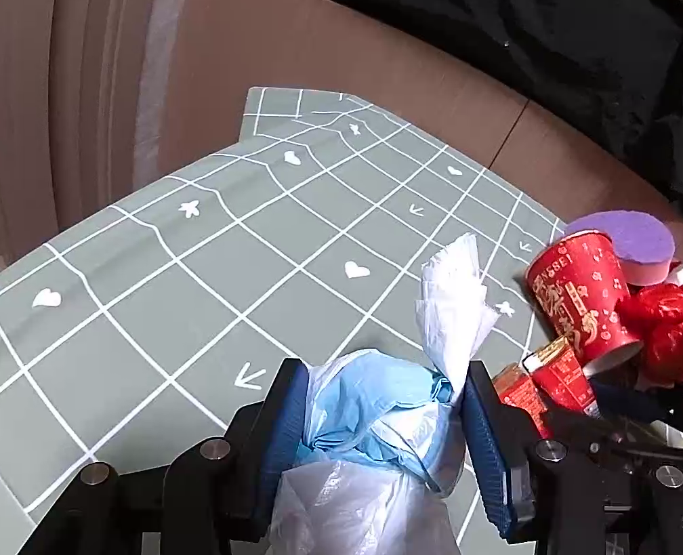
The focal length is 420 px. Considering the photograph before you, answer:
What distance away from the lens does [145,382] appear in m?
0.158

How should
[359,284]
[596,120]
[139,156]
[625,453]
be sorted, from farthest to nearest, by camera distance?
[139,156], [596,120], [359,284], [625,453]

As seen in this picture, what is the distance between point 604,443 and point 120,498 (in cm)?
19.2

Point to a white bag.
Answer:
(375, 534)

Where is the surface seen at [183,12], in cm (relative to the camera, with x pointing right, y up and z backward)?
(-24.9, 39.1, -50.3)

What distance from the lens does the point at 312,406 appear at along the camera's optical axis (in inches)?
4.69

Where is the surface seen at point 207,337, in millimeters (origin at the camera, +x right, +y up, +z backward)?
(-61, -28, -183)

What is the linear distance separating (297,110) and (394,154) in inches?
6.16

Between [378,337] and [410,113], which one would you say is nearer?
[378,337]

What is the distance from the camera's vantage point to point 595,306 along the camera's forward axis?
9.41 inches

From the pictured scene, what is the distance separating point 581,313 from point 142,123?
2.156ft

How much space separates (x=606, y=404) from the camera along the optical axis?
215 mm

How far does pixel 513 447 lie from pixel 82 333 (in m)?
0.172

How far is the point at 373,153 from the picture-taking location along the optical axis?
35.9cm

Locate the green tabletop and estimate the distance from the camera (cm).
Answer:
(123,289), 18.2 cm

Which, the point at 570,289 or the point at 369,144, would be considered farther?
the point at 369,144

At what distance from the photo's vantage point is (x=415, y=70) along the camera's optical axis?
40.6 centimetres

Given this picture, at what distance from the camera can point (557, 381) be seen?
22.4 cm

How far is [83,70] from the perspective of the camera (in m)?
0.466
